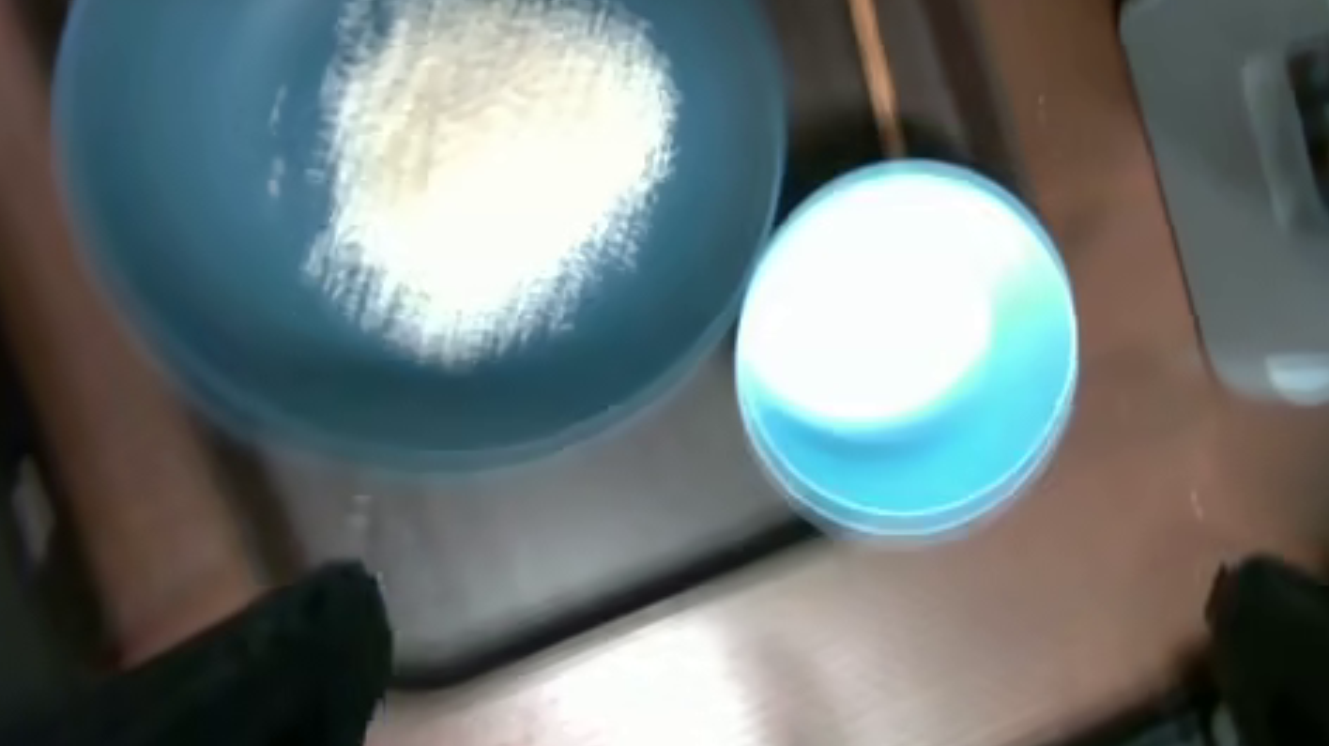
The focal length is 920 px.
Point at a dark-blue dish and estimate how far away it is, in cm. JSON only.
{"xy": [156, 114], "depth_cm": 27.4}
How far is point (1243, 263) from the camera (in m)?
0.347
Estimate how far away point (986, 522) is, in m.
0.364
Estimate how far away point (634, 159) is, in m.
0.325
